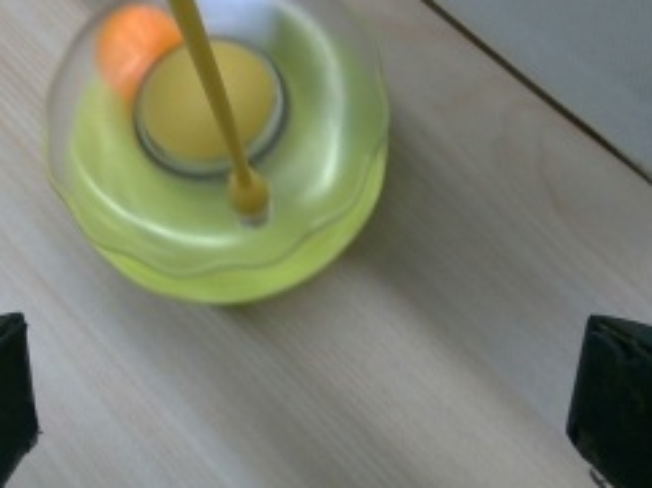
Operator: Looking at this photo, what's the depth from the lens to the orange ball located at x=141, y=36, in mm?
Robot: 144 millimeters
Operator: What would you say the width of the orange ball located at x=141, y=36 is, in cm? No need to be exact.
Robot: 2 centimeters
